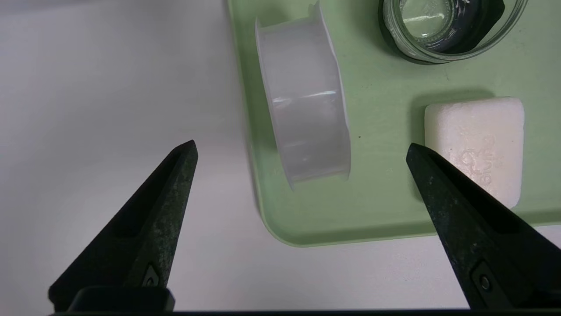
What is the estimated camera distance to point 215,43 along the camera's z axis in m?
0.228

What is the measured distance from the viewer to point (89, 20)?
23.2 cm

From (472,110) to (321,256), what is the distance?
0.168m

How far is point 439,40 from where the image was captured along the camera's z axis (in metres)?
0.206

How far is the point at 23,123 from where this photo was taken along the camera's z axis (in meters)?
0.254

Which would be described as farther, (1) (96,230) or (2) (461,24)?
(1) (96,230)

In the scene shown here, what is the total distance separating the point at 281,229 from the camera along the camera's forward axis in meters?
0.253

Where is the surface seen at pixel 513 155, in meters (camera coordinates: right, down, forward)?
(0.165, -0.003, 0.198)

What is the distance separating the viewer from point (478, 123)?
0.642 ft

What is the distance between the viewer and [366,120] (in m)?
0.228

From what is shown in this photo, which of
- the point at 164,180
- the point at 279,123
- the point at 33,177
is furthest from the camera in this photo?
the point at 33,177

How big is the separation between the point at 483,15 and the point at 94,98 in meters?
0.304

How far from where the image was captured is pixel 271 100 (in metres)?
0.129

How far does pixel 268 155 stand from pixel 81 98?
0.564 feet

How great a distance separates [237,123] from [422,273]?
21.1cm

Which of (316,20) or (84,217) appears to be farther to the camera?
(84,217)

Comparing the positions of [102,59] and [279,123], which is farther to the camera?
[102,59]

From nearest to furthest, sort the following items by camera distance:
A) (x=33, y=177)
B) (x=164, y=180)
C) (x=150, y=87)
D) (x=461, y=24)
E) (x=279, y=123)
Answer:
(x=164, y=180) → (x=279, y=123) → (x=461, y=24) → (x=150, y=87) → (x=33, y=177)

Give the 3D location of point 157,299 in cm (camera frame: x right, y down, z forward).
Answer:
(-2.5, 2.8, 5.7)

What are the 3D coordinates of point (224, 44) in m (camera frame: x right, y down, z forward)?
(-0.045, -0.093, 0.227)

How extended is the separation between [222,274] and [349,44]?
0.232 meters

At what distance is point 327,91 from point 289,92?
17mm

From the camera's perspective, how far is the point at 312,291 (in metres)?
0.265
